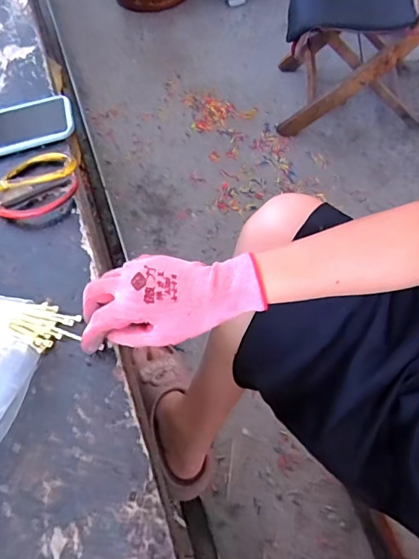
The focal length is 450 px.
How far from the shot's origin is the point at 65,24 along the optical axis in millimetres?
1436

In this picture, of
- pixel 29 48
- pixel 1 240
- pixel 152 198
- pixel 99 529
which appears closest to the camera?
pixel 99 529

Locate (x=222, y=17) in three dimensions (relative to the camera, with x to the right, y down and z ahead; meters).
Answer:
(0.042, -0.948, 1.475)

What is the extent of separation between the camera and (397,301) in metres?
0.444

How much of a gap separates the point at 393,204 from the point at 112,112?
2.853 feet

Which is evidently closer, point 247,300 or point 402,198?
point 247,300

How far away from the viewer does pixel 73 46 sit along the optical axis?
1.391 metres

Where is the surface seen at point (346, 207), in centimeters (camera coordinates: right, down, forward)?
(34.6, -18.3, 108.0)

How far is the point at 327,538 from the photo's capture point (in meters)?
0.848

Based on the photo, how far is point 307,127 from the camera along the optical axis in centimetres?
121.3

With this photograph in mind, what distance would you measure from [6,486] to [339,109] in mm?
1183

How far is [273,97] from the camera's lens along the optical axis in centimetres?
128.4

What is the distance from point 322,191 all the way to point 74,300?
0.829m

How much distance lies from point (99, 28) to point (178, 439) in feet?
4.504

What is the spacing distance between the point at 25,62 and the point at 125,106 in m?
0.712

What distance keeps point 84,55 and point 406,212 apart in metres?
1.353

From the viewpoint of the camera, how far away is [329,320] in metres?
0.490

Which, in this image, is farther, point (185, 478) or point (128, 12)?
point (128, 12)

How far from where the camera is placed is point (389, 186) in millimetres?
1109

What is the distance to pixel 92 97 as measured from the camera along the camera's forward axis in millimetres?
1344

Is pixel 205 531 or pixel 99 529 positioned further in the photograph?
pixel 205 531

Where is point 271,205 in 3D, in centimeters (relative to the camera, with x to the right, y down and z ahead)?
(7.6, -9.2, 53.1)

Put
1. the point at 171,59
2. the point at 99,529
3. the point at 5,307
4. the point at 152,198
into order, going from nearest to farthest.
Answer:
the point at 99,529 < the point at 5,307 < the point at 152,198 < the point at 171,59
